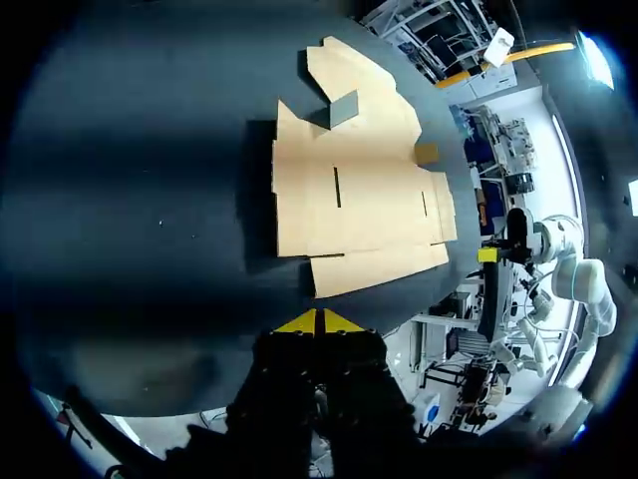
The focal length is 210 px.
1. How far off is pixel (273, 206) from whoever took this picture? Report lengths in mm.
The depth is 171 millimeters.
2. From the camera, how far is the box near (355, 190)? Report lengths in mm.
225 millimeters, roughly.
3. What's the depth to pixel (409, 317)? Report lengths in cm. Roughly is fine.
I'd estimate 27 centimeters.
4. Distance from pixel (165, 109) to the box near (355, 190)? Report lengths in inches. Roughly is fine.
8 inches
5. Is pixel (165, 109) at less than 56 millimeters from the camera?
no
